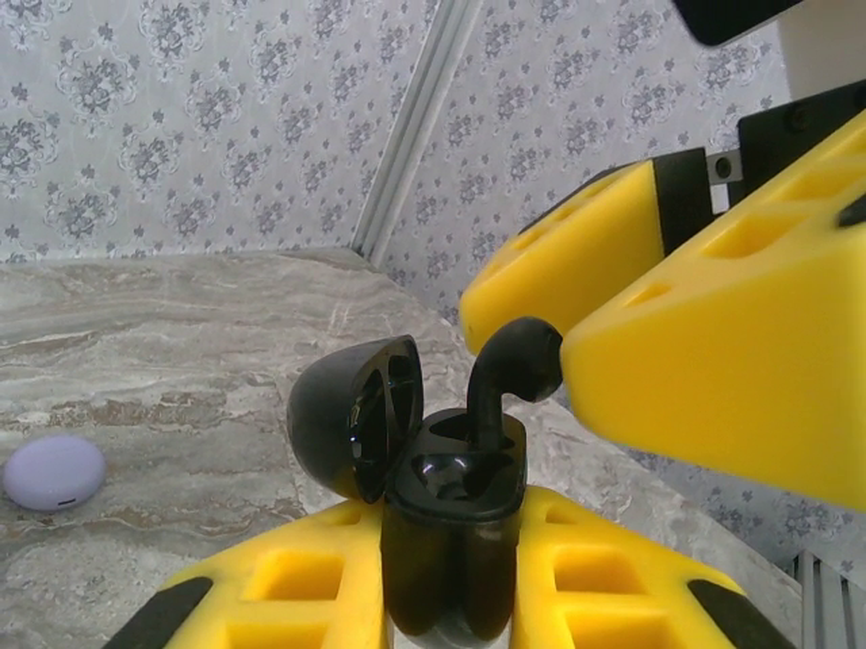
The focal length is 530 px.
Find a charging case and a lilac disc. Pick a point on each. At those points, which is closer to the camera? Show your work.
Charging case: at (455, 480), depth ≈ 7.6 cm
Lilac disc: at (53, 475), depth ≈ 30.1 cm
Depths: 7.6 < 30.1
Closer to the camera: charging case
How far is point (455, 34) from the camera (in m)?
0.747
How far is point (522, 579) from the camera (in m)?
0.061
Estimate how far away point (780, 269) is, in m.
0.052
